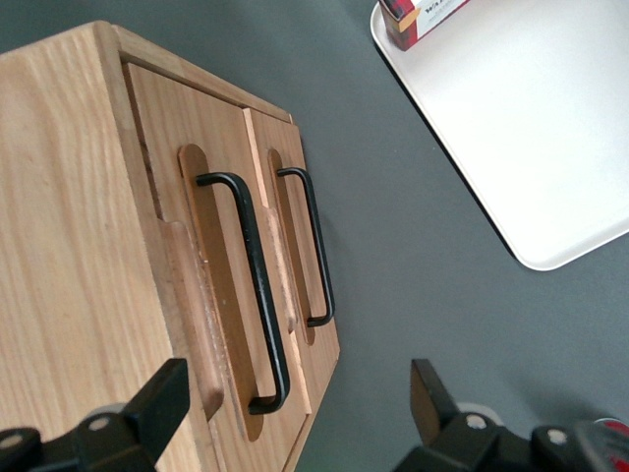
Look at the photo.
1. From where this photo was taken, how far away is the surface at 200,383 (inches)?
8.9 in.
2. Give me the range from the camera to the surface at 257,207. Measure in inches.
13.4 in.
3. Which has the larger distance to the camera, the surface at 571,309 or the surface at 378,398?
The surface at 378,398.
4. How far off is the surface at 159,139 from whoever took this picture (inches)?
8.6 in.
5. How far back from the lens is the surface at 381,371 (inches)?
21.1 in.
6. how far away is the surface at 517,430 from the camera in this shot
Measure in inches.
19.8 in.
